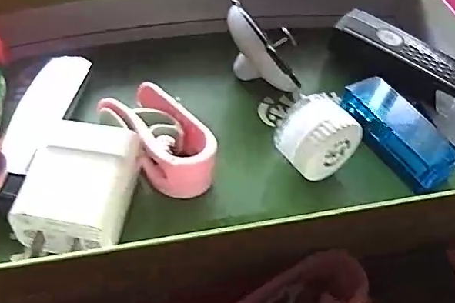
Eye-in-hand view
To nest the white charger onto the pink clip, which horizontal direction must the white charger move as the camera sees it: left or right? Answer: right
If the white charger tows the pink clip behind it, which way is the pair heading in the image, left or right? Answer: left
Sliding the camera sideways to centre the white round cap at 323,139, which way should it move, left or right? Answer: right
